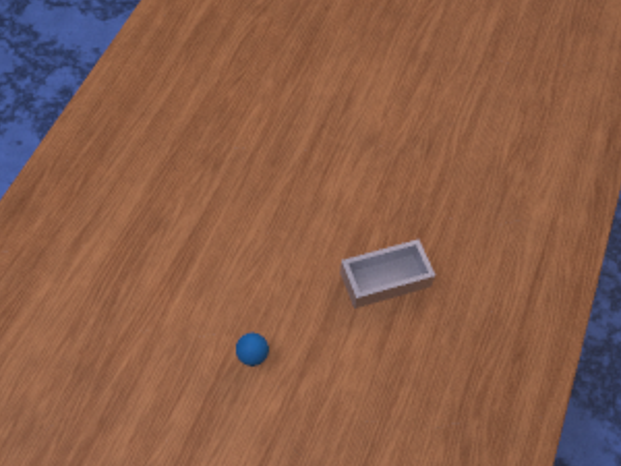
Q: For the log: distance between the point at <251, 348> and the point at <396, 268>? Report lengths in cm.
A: 22.4
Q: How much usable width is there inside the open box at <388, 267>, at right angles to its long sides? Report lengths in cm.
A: 4.2
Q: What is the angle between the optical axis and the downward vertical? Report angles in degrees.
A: 32
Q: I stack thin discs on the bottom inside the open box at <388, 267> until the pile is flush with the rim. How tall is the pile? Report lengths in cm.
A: 2.4
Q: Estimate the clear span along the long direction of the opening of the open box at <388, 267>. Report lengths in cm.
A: 9.2
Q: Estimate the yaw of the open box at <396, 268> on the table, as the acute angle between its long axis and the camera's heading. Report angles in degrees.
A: 68
